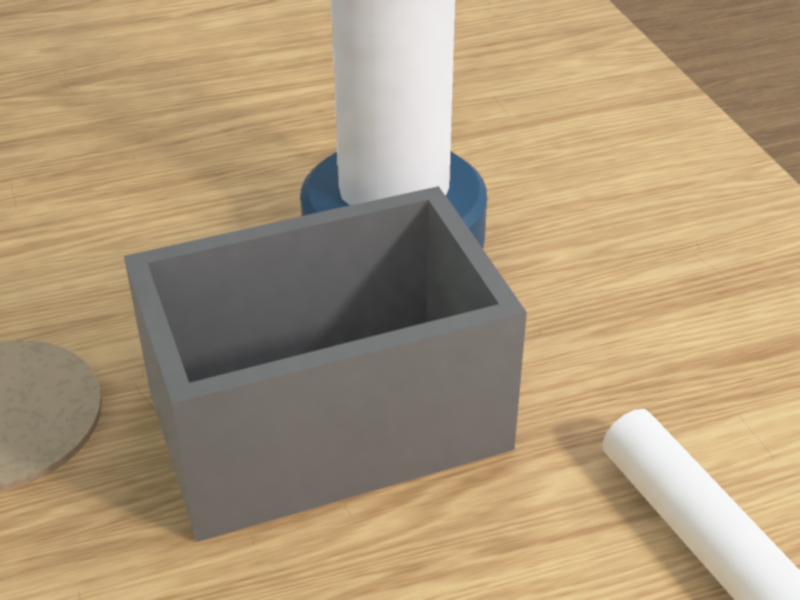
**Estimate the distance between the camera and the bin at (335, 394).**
Approximately 450 millimeters.

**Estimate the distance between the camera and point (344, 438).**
Approximately 468 millimeters.

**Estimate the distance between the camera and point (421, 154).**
Approximately 558 millimeters.

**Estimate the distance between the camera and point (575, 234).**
Approximately 626 millimeters.

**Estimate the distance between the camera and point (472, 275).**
Approximately 486 millimeters.

